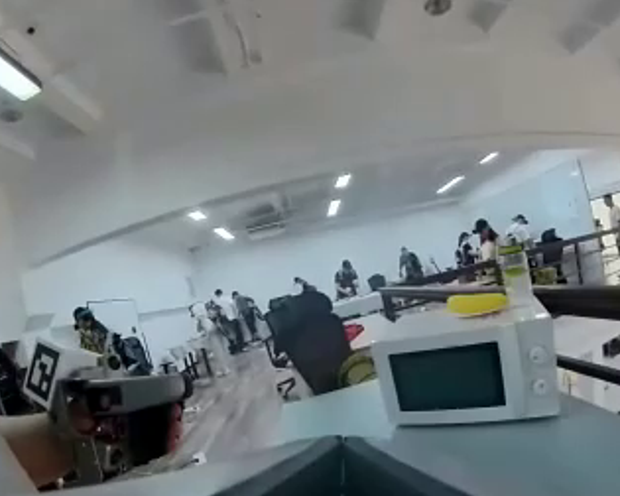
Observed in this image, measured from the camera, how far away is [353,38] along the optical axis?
280.3 centimetres

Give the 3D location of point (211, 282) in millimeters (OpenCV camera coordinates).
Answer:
(-1861, 622, 5525)

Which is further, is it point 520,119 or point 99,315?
point 99,315

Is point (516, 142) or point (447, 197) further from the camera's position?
point (447, 197)

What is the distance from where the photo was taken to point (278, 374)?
14.232ft

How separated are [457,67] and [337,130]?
1.683 metres

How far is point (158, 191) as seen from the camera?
2.636 meters

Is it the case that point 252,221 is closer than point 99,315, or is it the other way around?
point 99,315

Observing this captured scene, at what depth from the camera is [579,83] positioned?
2965 millimetres

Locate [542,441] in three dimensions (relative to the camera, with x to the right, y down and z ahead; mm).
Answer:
(470, 389, 417)

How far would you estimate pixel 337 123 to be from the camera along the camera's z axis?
8.978 feet

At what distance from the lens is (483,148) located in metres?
2.809

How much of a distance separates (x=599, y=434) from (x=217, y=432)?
3.067 m

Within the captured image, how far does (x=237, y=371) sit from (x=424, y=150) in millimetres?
4756

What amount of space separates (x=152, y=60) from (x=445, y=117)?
2.821 m

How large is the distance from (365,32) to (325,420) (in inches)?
135.71

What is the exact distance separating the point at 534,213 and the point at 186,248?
23.164 feet

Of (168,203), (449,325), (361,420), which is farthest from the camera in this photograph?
(168,203)

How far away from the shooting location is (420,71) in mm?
2866

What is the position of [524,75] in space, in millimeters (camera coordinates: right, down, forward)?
(2567, -2255, 2943)

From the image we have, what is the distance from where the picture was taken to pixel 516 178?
5113mm

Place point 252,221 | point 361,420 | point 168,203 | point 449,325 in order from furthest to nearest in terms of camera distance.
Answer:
1. point 252,221
2. point 168,203
3. point 361,420
4. point 449,325

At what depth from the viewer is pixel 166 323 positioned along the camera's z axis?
5.019m
